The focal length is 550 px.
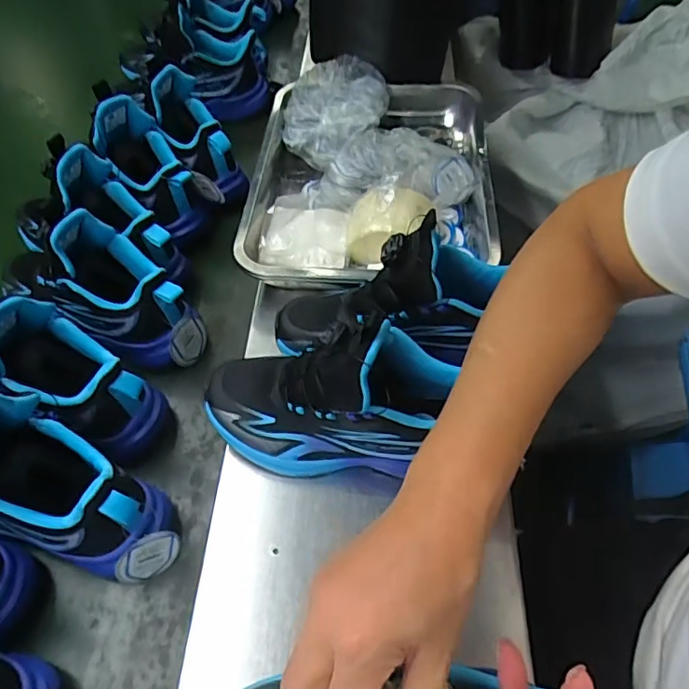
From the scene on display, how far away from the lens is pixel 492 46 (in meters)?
1.001

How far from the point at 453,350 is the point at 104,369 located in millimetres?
285

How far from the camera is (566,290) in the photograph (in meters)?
0.294

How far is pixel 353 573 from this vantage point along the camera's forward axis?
25.3cm

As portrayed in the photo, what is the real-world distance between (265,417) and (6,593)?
0.717 ft

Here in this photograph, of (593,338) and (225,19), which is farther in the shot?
(225,19)

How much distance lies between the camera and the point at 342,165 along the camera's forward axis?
0.629 metres

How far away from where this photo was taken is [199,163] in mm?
650

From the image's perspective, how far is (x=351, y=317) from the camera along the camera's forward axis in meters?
0.480

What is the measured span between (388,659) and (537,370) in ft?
0.517

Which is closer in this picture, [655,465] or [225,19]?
[225,19]

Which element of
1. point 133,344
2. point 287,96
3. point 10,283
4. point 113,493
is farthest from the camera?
point 287,96

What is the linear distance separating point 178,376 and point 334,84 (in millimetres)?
433

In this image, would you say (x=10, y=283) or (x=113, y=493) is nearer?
(x=113, y=493)

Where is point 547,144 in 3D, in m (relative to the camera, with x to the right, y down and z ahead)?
(0.332, -0.325, 0.897)

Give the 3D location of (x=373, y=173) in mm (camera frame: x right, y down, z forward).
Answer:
(33, -191, 615)

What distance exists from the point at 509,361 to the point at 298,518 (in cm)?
23.1

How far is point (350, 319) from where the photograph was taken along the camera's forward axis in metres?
0.480

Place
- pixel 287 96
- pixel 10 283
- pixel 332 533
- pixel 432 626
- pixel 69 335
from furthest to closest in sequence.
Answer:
pixel 287 96 > pixel 10 283 > pixel 69 335 > pixel 332 533 > pixel 432 626

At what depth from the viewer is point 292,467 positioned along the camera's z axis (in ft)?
1.465

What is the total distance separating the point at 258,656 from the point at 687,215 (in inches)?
14.70

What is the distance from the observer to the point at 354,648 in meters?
0.231

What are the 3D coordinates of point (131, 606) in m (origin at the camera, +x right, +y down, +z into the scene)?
(-0.162, 0.200, 0.420)
